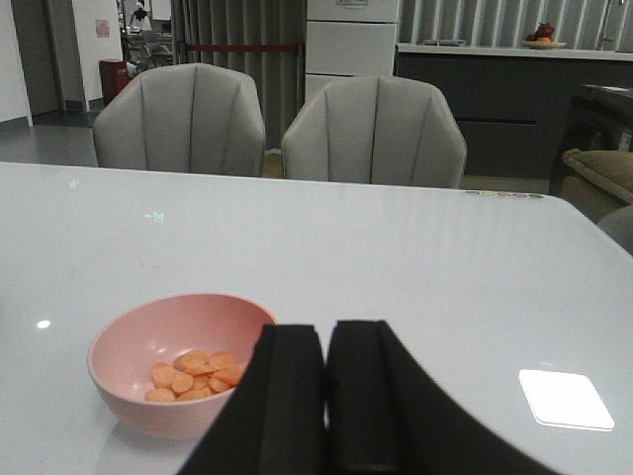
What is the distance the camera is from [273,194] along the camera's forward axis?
83.7cm

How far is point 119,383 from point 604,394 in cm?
38.4

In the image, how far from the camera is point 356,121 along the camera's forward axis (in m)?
1.26

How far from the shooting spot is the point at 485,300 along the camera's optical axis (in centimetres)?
53.3

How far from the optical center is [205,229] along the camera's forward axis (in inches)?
27.42

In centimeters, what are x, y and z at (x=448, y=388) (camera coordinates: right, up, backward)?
(11.1, -13.3, -40.2)

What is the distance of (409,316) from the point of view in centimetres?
50.0

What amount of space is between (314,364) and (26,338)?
44.5 cm

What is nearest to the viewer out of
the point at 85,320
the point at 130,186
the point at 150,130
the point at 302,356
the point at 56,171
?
the point at 302,356

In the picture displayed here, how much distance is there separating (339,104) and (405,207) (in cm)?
54.6

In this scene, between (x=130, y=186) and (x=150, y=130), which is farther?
(x=150, y=130)

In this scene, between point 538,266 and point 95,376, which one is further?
point 538,266

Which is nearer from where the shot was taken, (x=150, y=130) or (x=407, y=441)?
(x=407, y=441)

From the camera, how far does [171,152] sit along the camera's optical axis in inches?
52.99

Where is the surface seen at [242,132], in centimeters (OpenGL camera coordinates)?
(-18.1, 24.2, -125.6)

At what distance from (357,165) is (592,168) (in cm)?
61.4

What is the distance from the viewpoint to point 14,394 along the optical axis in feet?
1.26

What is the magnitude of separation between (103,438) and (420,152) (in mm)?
1012

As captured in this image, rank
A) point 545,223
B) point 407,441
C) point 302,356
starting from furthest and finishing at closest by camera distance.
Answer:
point 545,223, point 302,356, point 407,441

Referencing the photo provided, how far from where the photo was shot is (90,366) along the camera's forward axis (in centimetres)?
33.4

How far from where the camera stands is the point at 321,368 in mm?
96

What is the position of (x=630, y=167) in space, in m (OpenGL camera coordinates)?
(0.776, 0.142, -1.201)

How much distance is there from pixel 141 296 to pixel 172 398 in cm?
18.1
